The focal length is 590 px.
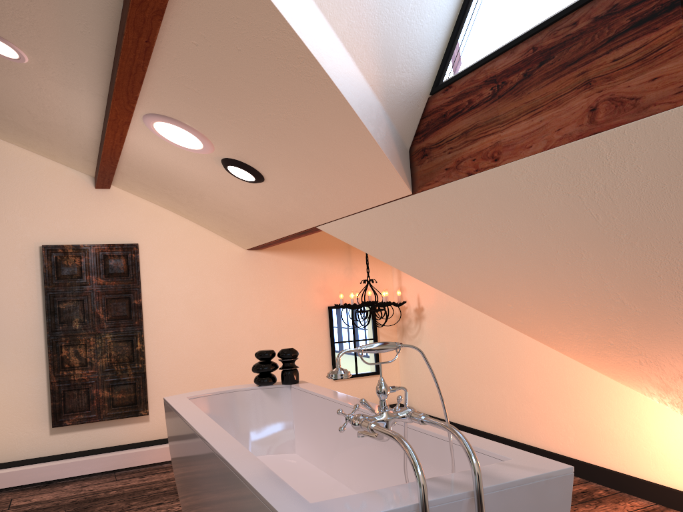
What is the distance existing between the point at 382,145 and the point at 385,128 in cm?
9

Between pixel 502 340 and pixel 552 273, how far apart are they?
196 centimetres

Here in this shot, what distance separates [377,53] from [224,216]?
224 cm

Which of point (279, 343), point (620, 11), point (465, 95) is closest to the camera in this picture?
point (620, 11)

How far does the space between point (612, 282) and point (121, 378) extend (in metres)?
3.52

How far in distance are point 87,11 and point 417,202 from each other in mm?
1404

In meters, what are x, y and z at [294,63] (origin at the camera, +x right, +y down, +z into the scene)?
(-0.15, -0.69, 1.89)

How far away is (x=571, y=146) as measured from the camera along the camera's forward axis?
1.69 meters

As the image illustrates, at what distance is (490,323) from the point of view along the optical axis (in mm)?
4144

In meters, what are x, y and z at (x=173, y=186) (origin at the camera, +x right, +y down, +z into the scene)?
(-1.10, -0.61, 3.85)

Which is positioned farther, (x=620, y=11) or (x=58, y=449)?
(x=58, y=449)

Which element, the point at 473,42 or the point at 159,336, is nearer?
the point at 473,42

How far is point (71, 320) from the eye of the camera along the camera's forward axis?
4.20 meters

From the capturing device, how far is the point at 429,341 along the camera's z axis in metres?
4.87

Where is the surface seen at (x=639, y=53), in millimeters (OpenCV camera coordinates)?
(748, -569, 1482)

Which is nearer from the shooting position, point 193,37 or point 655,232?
point 655,232

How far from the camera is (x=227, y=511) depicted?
6.34 feet

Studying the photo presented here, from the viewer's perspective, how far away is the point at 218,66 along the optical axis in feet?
6.84

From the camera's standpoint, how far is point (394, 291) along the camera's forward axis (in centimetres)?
535

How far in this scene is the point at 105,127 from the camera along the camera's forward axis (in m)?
2.99

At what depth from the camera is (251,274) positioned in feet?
15.8

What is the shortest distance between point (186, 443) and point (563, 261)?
68.2 inches

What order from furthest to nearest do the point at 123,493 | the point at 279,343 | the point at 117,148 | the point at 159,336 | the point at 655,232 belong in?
the point at 279,343, the point at 159,336, the point at 123,493, the point at 117,148, the point at 655,232
